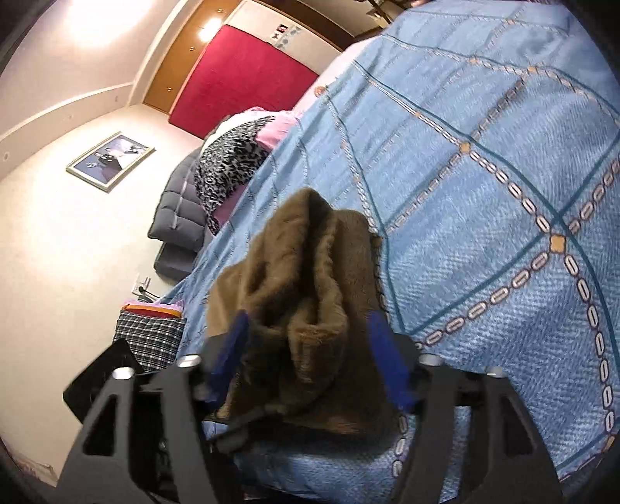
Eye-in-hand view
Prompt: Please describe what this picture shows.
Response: A robot gripper's view of a folded brown fuzzy cloth on a bed with a blue denim-patterned cover, with piled fabrics, a framed picture and a red panel in the background.

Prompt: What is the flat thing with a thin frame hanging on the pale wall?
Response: A framed picture

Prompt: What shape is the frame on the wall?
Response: Rectangular

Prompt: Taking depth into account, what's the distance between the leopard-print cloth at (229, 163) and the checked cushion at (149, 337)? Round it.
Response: Straight line: 94 centimeters.

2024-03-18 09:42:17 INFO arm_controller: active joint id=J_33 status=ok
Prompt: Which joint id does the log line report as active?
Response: J_33

